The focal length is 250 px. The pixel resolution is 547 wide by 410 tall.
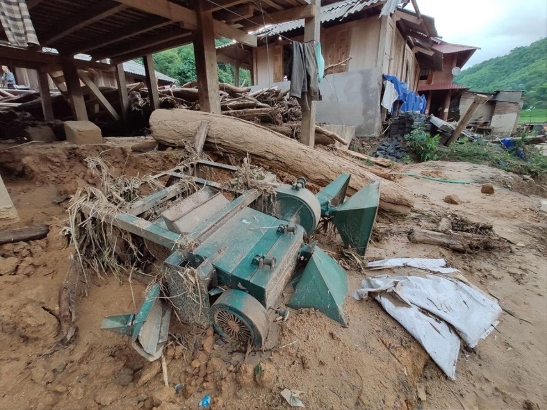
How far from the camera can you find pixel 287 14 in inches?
187

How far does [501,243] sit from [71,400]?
453cm

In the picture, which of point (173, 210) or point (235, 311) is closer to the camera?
point (235, 311)

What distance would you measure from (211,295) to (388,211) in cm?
287

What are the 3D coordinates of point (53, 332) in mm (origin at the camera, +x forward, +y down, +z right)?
(1953, 1010, -1740)

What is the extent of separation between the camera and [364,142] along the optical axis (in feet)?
30.5

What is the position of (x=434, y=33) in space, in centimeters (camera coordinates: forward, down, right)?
(1073, -744, 699)

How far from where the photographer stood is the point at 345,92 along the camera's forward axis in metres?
9.33

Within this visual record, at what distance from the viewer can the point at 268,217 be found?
2.19 meters

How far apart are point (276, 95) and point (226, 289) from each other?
7.14 metres

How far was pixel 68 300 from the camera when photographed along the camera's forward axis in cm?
210

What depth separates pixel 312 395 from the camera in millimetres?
1440

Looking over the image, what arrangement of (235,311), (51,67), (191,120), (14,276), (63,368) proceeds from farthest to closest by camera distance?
(51,67), (191,120), (14,276), (63,368), (235,311)

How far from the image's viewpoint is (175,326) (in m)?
1.91

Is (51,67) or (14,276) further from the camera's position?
(51,67)

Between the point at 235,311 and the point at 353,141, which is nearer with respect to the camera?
the point at 235,311

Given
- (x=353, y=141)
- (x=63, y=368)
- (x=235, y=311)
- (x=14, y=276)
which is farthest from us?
(x=353, y=141)

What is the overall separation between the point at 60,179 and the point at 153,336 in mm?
3436

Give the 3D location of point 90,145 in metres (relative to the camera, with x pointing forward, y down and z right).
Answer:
(4.01, -0.96, -2.97)

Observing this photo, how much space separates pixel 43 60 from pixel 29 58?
1.20 ft

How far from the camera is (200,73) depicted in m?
4.64

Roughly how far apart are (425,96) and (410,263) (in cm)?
1984

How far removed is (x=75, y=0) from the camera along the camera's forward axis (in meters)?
3.79
